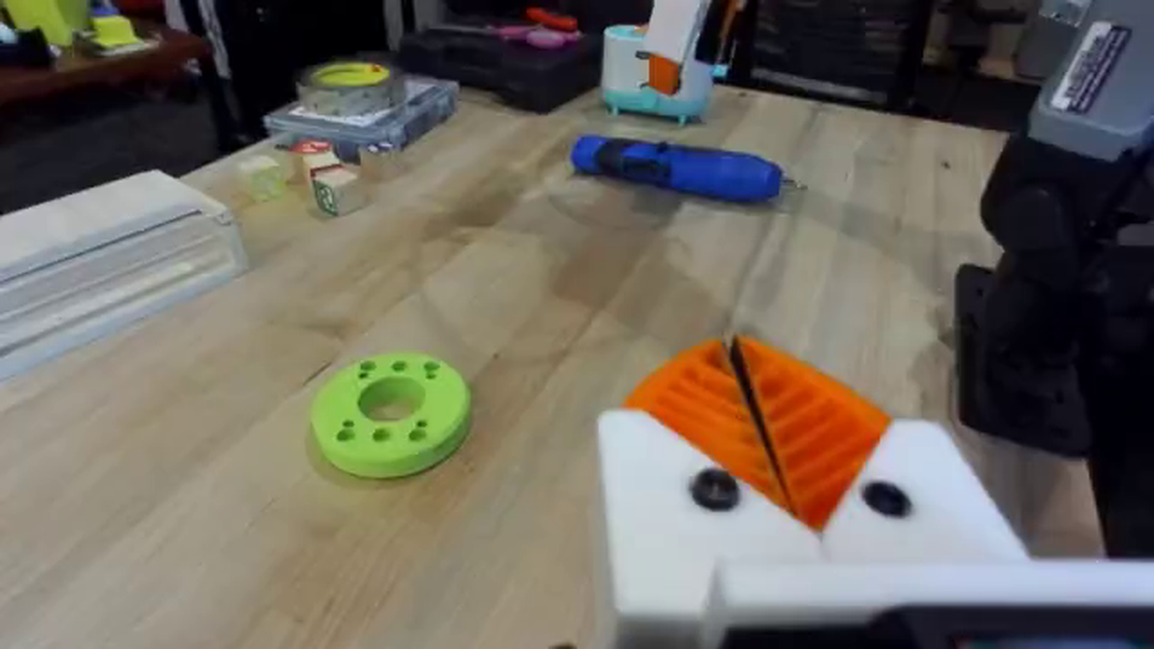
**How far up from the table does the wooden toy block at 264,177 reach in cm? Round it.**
As it sits, the wooden toy block at 264,177 is 3 cm tall.

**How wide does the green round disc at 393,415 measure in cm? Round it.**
The green round disc at 393,415 is approximately 9 cm in width.

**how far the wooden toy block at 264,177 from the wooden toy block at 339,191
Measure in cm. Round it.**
Going straight from the wooden toy block at 264,177 to the wooden toy block at 339,191 covers 8 cm.

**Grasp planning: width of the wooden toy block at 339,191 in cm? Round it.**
To fit around the wooden toy block at 339,191, the fingers should spread 5 cm.

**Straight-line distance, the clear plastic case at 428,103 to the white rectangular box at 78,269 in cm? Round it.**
Going straight from the clear plastic case at 428,103 to the white rectangular box at 78,269 covers 40 cm.

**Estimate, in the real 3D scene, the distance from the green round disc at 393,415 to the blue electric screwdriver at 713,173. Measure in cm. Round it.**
The estimated distance from the blue electric screwdriver at 713,173 to the green round disc at 393,415 is 38 cm.

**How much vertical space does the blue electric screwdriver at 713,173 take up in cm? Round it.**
The blue electric screwdriver at 713,173 rises 4 cm from the table.

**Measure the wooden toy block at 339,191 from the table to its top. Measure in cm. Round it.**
The wooden toy block at 339,191 rises 3 cm from the table.

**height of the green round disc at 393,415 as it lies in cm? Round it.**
In this pose, the height of the green round disc at 393,415 is 2 cm.

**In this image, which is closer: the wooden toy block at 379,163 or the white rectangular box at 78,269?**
For the wooden toy block at 379,163 versus the white rectangular box at 78,269, closer to the camera is the white rectangular box.

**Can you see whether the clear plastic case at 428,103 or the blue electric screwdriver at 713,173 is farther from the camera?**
Of the clear plastic case at 428,103 and the blue electric screwdriver at 713,173, the one sitting further away is the clear plastic case.

